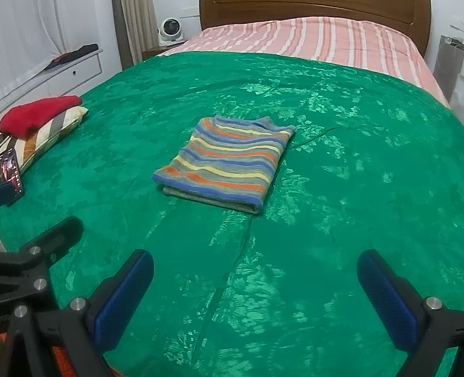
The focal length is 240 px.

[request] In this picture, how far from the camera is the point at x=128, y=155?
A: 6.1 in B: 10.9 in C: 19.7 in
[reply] C
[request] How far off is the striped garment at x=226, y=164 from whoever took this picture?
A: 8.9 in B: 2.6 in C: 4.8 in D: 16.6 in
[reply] D
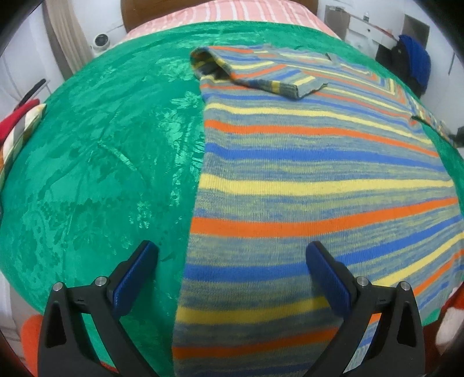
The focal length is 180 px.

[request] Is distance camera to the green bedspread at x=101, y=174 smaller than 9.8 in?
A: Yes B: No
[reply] A
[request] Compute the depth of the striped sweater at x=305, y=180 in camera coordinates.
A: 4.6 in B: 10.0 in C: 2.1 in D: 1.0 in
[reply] A
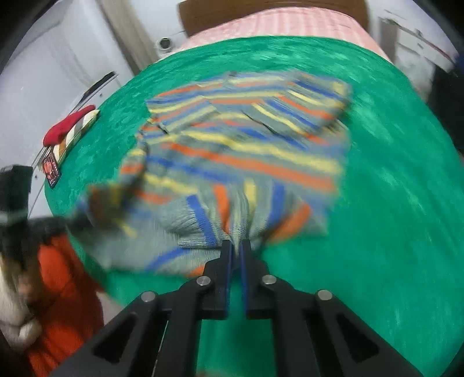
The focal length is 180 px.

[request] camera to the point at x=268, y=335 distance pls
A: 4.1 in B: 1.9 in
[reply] A
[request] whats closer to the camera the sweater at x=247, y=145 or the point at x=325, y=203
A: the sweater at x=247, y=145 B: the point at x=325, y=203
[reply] B
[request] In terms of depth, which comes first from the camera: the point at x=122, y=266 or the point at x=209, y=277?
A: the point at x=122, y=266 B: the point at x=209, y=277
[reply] B
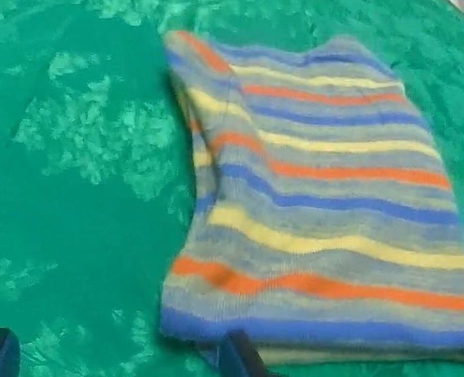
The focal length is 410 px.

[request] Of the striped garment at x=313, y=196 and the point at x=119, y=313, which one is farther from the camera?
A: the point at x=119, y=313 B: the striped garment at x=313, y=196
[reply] B
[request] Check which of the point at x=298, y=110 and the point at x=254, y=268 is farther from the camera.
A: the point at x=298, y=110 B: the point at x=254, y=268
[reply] A
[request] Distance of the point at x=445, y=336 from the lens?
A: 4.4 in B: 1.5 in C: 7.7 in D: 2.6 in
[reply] C
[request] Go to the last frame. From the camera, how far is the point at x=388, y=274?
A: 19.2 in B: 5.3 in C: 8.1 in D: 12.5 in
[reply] C
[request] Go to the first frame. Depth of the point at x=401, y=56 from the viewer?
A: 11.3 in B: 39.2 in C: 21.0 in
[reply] B
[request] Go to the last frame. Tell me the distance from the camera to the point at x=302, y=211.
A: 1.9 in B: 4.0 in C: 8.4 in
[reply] C
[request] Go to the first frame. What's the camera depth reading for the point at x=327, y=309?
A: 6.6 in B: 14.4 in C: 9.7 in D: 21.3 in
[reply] C
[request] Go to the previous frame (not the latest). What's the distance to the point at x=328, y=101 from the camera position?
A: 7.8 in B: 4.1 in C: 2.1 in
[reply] A
